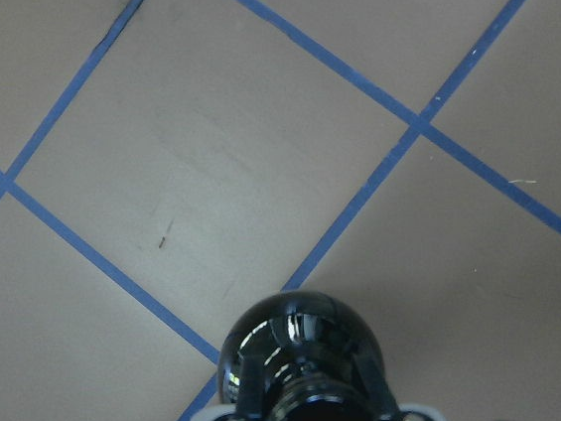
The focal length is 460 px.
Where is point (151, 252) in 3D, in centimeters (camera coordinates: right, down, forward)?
(-10.4, 3.4, 36.9)

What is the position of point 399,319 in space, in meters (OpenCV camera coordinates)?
(0.090, 0.082, 0.348)

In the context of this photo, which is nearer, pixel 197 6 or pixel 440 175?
pixel 440 175

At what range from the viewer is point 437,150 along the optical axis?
0.348 m

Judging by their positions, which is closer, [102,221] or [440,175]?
[440,175]

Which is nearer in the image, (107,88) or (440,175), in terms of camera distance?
(440,175)

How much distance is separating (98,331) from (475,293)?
29.7cm

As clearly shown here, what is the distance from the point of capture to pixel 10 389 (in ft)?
1.242

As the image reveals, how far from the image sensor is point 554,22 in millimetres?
343

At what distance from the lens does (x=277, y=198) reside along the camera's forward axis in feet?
1.181

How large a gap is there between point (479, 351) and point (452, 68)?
21.3 centimetres

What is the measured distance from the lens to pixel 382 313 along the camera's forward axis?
0.349 m

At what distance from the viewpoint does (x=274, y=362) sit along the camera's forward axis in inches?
7.07

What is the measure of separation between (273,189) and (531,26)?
0.745ft

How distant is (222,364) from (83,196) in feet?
0.772

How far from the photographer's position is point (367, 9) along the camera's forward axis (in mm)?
357

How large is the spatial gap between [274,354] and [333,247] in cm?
17.5

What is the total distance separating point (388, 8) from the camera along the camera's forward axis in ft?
1.166

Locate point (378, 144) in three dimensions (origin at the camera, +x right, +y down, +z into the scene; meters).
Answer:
(0.075, -0.050, 0.353)

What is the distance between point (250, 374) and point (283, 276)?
21.5 centimetres

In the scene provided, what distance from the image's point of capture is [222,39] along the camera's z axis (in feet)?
1.209
